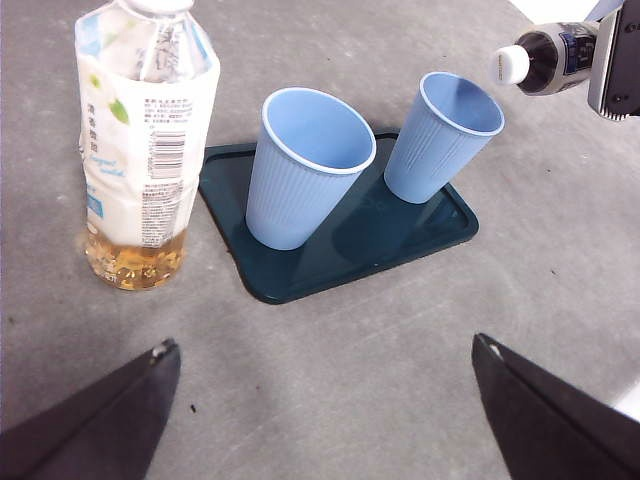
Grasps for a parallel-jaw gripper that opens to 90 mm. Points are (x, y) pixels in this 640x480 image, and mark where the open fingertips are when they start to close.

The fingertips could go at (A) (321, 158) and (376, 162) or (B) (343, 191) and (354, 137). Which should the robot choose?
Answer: A

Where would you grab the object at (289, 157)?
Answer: [[244, 158], [365, 190]]

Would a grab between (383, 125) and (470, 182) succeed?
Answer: No

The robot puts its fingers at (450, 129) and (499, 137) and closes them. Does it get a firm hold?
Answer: Yes

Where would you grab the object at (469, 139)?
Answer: [[410, 94], [489, 146]]

